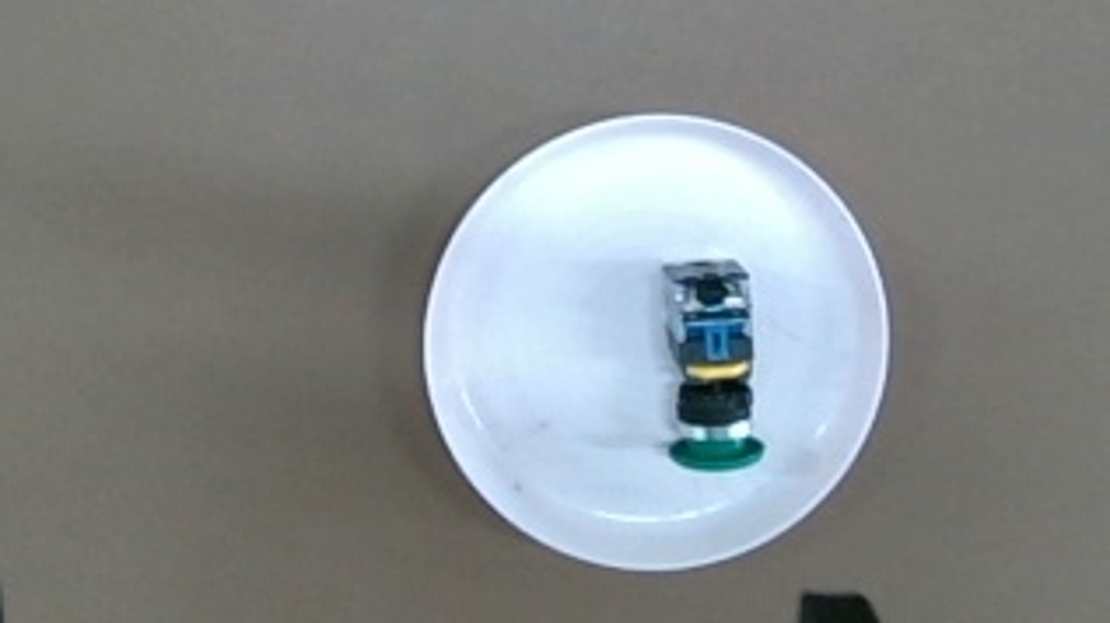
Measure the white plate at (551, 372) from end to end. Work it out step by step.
Actual size ~ 18.5 cm
Edges: (425, 343), (887, 343)
Size in the image = 887 - 425 = 462 px
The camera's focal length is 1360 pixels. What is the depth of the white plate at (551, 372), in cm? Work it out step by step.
Distance = focal length * actual size / size in the image = 1360 * 18.5 / 462 = 54.5 cm
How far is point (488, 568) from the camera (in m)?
0.563
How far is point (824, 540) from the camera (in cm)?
56.4
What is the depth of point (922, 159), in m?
0.551
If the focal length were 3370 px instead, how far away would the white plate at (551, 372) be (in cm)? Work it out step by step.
Distance = focal length * actual size / size in the image = 3370 * 18.5 / 462 = 134.9 cm
